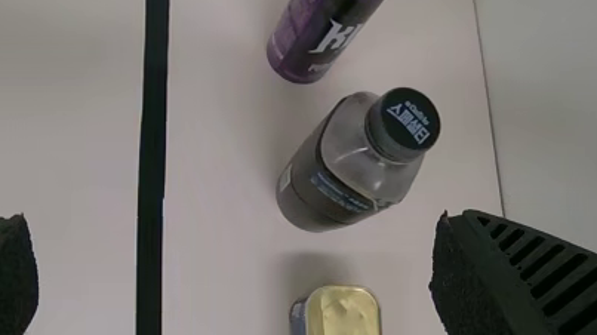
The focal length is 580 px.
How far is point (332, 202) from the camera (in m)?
0.38
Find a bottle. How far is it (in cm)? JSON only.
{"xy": [356, 166], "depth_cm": 34.8}
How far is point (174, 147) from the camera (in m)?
0.45
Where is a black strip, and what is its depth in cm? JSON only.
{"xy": [151, 163], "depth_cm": 44.5}
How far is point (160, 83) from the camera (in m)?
0.47
